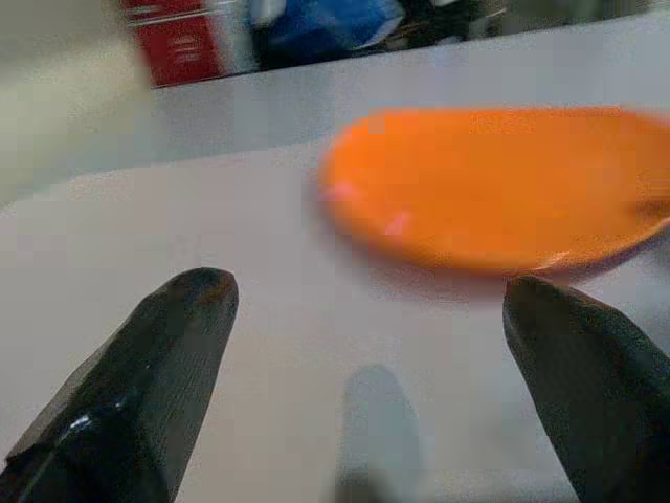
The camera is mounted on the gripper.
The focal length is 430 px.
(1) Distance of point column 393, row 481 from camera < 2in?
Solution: No
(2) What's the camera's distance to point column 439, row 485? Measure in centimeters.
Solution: 11.6cm
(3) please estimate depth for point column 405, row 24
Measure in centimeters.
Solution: 82.1cm
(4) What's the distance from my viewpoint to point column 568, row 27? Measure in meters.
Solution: 0.645m
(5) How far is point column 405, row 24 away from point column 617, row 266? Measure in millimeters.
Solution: 779mm
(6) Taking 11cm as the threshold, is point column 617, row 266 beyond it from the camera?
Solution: Yes
